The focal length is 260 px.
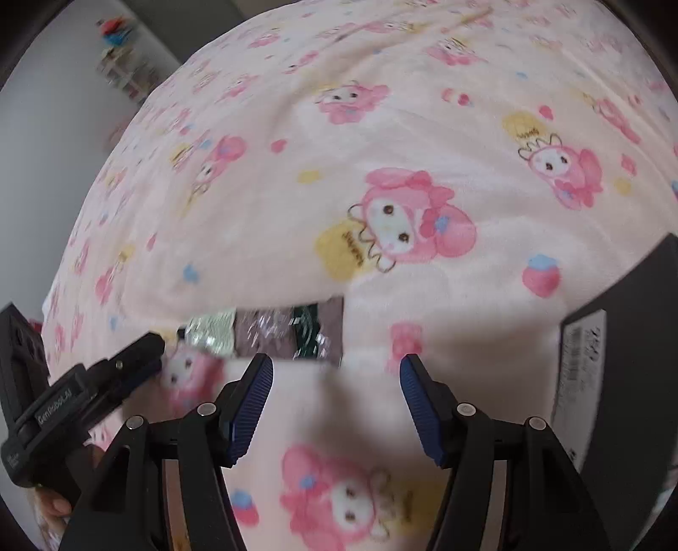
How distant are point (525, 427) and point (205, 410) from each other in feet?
0.363

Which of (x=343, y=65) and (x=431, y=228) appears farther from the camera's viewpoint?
(x=343, y=65)

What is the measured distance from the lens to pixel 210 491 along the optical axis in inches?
1.82

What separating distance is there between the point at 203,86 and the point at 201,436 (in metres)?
0.662

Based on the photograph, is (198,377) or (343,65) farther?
(343,65)

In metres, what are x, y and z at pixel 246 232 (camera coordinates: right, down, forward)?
(-0.070, -0.045, 0.195)

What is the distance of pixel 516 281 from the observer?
125 mm

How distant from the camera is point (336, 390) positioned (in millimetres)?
146

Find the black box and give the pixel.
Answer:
[627, 339]

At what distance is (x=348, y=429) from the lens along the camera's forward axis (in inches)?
5.35

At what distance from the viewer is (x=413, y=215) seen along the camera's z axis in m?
0.157

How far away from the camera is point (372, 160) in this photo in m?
0.180

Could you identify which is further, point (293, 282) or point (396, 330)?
point (293, 282)

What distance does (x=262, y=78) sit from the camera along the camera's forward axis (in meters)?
0.307

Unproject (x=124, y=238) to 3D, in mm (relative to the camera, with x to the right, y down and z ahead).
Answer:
(-316, -76, 290)

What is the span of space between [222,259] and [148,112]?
77.0 cm

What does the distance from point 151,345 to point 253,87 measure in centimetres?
39.2

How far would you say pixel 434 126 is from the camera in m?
0.171
